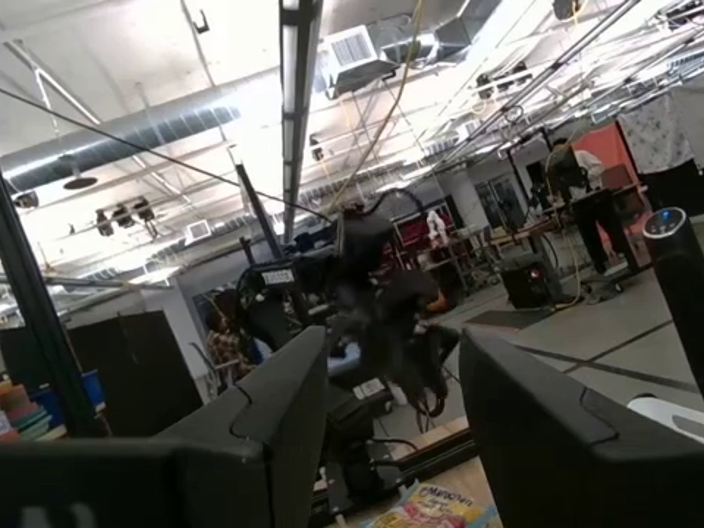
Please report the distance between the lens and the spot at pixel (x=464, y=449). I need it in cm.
83.6 centimetres
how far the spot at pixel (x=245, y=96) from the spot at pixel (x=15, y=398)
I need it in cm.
283.2 centimetres
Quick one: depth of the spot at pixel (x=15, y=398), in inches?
106.0 inches
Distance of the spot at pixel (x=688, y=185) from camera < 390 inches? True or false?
True
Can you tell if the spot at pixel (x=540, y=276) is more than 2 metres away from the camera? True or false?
True
